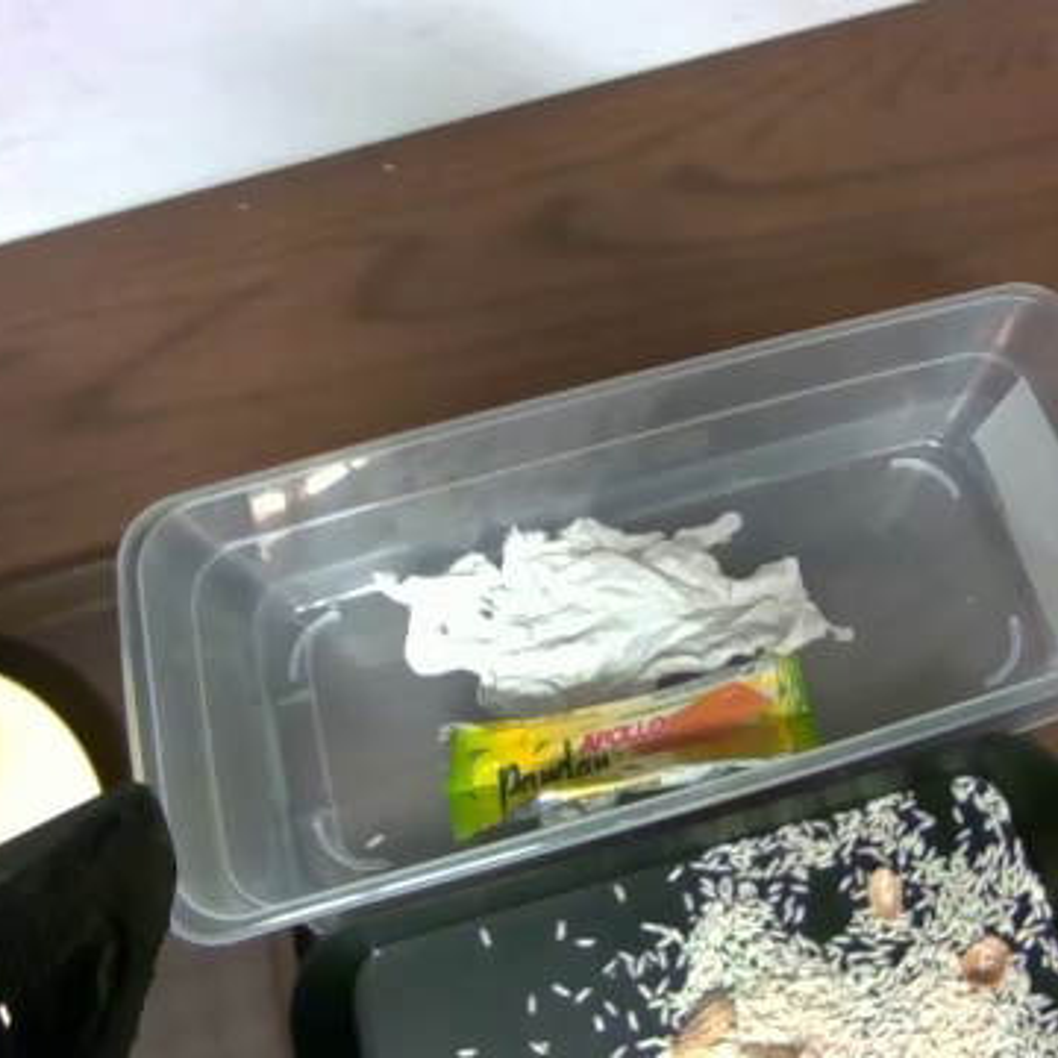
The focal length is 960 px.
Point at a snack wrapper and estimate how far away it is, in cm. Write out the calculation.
Location: (551, 765)
Endpoints: (446, 783), (806, 708)
Size in the image = √((806 - 446)² + (783 - 708)²) = 368 px
True size ≈ 13.4 cm
Depth = focal length · true size / size in the image = 960 · 13.4 / 368 = 35.0 cm
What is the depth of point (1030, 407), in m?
0.350
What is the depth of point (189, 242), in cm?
45.8
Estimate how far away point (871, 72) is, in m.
0.507
